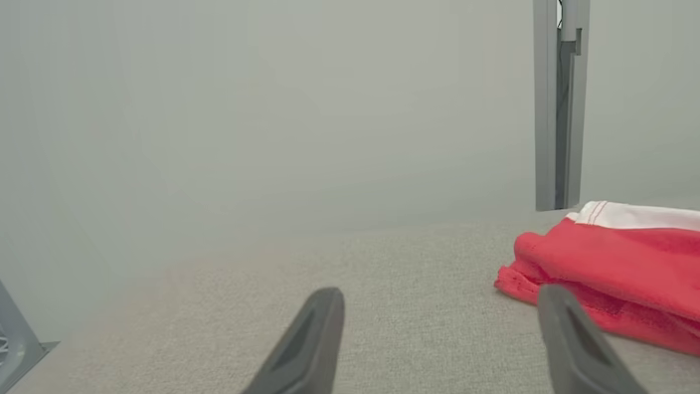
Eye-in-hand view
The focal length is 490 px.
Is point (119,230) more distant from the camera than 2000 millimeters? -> No
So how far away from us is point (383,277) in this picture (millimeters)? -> The distance from the camera to point (383,277) is 378 millimeters.
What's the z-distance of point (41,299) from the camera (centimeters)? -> The camera is separated from point (41,299) by 96.5 centimeters.
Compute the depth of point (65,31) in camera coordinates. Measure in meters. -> Measured from the camera, point (65,31) is 0.769 meters away.
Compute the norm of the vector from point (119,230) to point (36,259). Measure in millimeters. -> The vector from point (119,230) to point (36,259) has a length of 174 millimeters.
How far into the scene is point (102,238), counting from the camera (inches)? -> In camera coordinates, point (102,238) has a depth of 35.0 inches.
